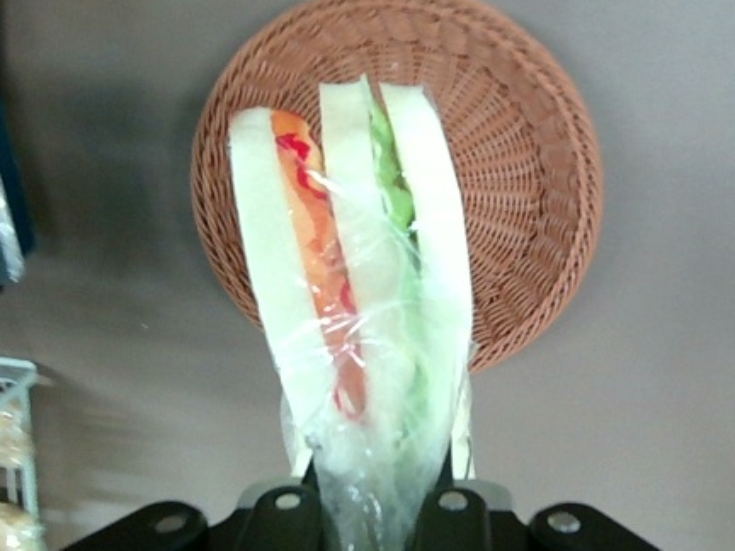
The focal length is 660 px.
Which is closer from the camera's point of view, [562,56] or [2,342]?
[562,56]

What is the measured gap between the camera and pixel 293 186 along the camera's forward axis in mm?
160

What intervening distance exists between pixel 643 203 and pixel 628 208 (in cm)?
1.2

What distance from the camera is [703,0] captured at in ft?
1.412

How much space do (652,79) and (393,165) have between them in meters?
0.376

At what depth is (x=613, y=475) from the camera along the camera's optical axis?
0.590m

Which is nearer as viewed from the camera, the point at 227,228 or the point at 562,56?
the point at 562,56

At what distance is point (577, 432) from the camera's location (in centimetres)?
57.8

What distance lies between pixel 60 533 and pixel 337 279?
682 mm

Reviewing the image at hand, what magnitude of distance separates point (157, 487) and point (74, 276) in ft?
0.726

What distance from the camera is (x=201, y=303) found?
58.6cm

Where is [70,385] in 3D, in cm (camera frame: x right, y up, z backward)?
(-26.7, -9.9, -63.8)

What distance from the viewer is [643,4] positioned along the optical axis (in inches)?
17.25

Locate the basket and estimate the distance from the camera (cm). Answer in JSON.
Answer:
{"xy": [521, 123], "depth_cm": 47.2}

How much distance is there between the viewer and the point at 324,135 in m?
0.164

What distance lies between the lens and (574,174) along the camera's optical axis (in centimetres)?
44.6

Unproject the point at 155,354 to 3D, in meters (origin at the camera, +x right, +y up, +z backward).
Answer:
(-0.185, -0.069, -0.612)

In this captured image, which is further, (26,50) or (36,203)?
(36,203)
